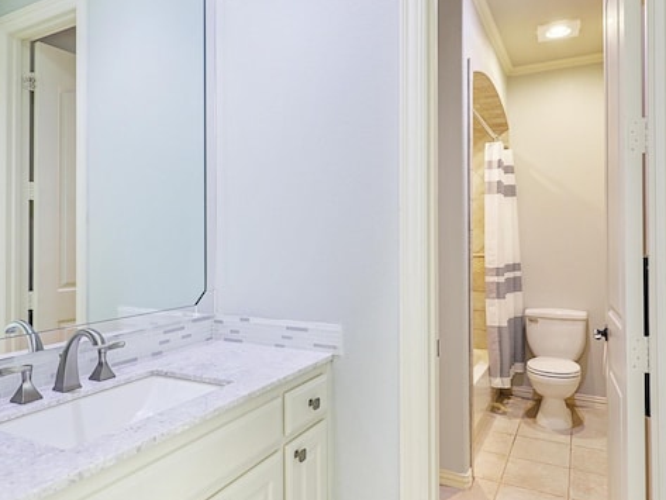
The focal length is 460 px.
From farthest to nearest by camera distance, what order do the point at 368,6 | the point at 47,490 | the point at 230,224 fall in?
the point at 230,224, the point at 368,6, the point at 47,490

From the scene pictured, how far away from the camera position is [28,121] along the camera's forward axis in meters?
1.24

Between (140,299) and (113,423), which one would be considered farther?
(140,299)

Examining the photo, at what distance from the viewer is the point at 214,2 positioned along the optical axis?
1.74 meters

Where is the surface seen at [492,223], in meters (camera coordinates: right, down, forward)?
(1.19, -0.20, 3.34)

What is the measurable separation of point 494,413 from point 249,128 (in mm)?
2756

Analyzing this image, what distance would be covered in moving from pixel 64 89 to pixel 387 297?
3.63 feet

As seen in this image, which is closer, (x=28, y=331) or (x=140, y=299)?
(x=28, y=331)

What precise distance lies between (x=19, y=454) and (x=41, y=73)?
953 millimetres

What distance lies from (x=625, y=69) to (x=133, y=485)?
1575mm

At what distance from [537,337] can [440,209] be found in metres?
1.64

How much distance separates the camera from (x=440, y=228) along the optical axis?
2.41 m

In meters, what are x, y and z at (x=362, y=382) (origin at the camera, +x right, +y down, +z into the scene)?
(0.10, 0.42, 1.47)

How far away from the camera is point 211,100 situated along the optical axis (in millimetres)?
1745

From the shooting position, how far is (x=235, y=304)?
171 cm

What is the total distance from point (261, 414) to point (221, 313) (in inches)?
24.4

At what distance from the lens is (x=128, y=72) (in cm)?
149

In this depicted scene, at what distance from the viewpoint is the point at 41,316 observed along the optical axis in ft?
4.20

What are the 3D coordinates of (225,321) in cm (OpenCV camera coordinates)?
(-39, 26, 173)

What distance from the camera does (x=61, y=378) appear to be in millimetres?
1190

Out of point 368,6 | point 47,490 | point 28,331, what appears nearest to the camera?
point 47,490

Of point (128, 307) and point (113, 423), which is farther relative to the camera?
point (128, 307)

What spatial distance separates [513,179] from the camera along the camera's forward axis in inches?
139
